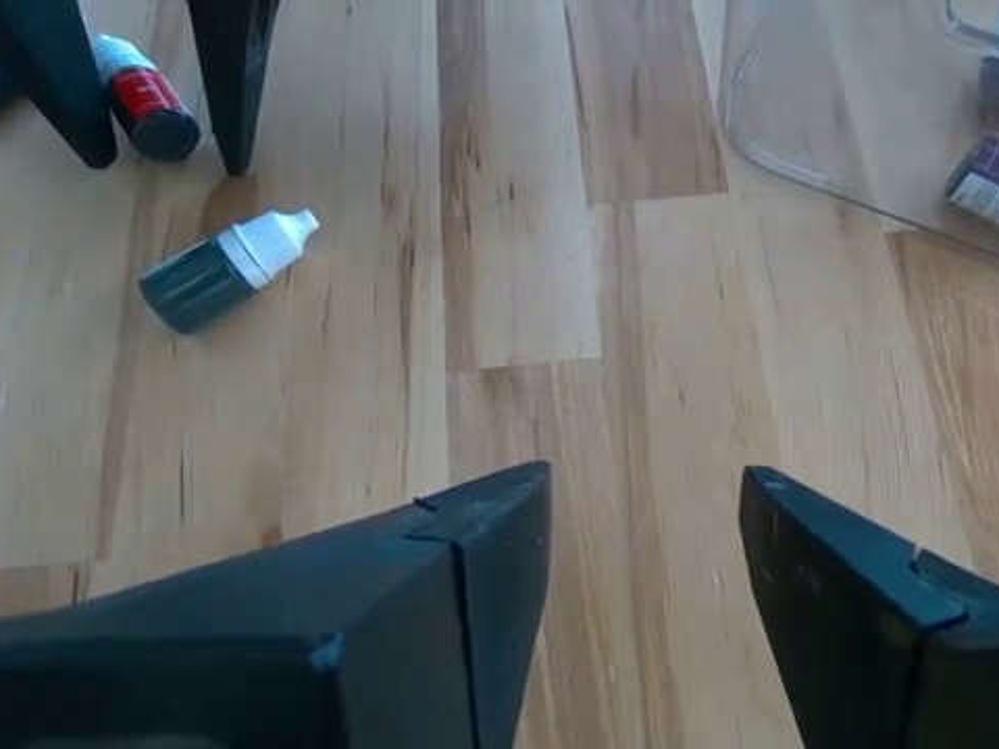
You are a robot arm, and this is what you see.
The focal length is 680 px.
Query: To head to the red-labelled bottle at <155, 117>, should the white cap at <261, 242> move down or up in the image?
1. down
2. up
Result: 2
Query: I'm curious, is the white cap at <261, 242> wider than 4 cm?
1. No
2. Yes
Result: 1
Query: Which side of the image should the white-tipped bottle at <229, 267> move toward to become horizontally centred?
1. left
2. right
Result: 2
